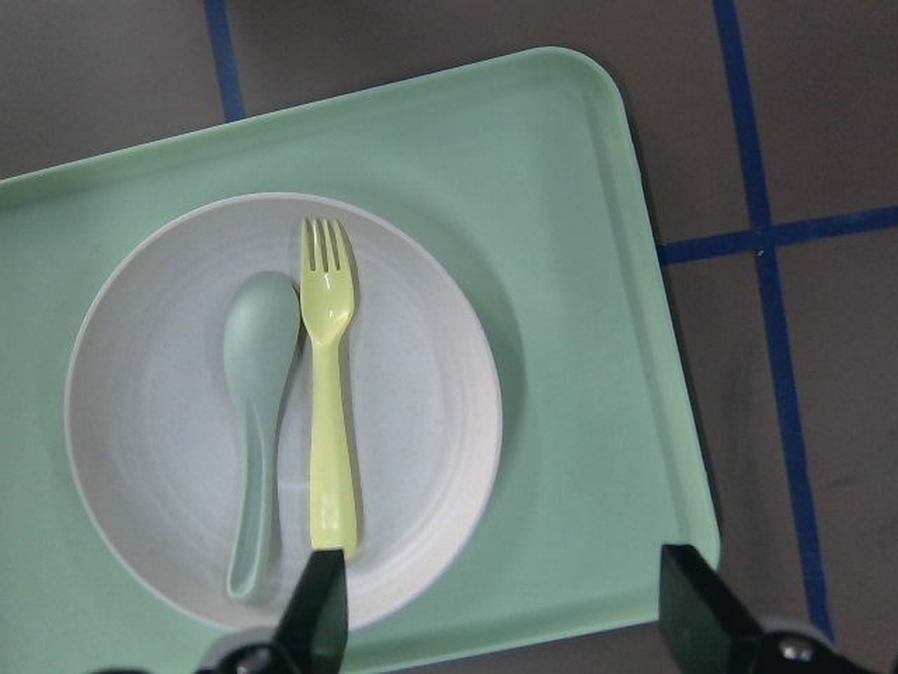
[request] The plate seen at column 150, row 421 never gets reached by a sideways scan starting at the image centre if the scan goes which way, left or right? Return JSON.
[reply] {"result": "right"}
[request] Sorting the image centre and the plate seen at column 150, row 421 by x ascending, which comes first, the object or the centre? Return JSON.
[reply] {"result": "the object"}
